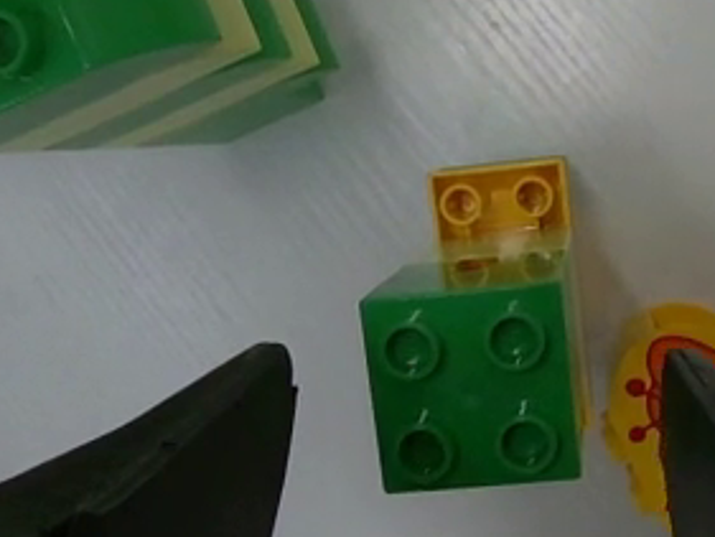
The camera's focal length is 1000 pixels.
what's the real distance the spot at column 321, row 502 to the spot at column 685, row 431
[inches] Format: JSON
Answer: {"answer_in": 7.3}
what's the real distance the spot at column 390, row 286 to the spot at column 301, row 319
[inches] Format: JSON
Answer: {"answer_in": 4.9}
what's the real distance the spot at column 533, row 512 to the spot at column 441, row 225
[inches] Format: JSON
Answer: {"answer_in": 3.8}
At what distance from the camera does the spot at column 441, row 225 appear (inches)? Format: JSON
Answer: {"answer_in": 9.2}
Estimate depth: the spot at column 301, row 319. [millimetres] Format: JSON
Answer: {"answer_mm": 288}
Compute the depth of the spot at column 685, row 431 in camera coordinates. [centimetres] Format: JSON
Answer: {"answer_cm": 12.2}
